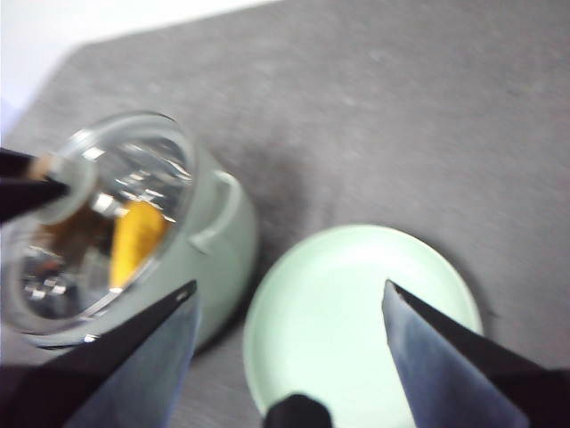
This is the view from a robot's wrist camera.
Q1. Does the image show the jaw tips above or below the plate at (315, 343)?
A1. In the image, the jaw tips are above the plate at (315, 343).

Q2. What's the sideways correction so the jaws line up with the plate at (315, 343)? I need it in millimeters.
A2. Looks like 22 mm to the right.

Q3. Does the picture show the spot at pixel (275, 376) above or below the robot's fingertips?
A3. The spot at pixel (275, 376) appears below the robot's fingertips in the picture.

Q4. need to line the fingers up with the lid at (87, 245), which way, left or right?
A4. Pretty sure it's left.

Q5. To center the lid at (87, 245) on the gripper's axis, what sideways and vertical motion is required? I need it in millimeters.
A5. It's 231 mm to the left and 128 mm down.

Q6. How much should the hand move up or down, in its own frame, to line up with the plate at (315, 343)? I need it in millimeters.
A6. Shift 170 mm down.

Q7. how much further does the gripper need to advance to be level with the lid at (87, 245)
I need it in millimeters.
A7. Approximately 298 mm.

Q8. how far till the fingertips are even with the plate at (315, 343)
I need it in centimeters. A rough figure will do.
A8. 18 cm or so.

